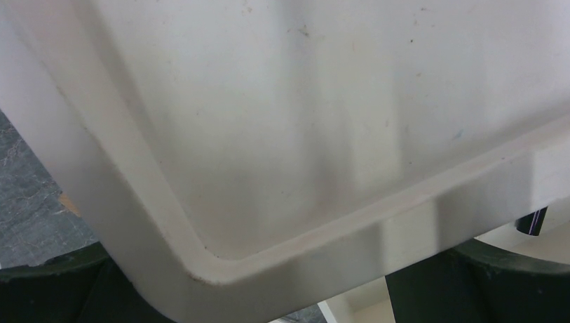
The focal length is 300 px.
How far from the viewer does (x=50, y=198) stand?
1.160ft

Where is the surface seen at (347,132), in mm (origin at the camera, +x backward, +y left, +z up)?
(-97, -20, 9)

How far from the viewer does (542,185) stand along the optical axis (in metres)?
0.073

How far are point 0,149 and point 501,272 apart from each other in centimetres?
47.4

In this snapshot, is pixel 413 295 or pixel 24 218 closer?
pixel 413 295

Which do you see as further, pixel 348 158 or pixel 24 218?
pixel 24 218

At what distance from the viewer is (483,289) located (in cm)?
6.4

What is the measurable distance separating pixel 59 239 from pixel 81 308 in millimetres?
377

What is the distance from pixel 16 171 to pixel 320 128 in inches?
16.25

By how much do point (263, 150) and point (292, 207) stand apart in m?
0.021

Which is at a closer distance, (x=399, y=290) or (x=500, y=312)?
(x=500, y=312)

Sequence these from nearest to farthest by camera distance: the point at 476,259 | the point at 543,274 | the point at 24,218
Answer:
1. the point at 543,274
2. the point at 476,259
3. the point at 24,218

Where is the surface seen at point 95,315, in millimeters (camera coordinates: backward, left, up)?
(-66, 41, -33)

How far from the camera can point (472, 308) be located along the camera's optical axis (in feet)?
0.224

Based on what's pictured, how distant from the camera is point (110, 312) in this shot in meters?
0.071

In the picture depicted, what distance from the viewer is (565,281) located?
4.5 centimetres

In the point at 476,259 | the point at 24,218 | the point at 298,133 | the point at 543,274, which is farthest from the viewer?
the point at 24,218

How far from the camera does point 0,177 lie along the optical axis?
1.170 ft

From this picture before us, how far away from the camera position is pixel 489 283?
62 mm

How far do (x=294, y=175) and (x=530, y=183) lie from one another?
0.063 m

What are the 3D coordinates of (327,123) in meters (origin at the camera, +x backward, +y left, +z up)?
(-0.097, -0.014, 0.012)

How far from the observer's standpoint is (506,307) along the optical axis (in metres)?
0.058

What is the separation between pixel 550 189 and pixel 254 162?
80 millimetres
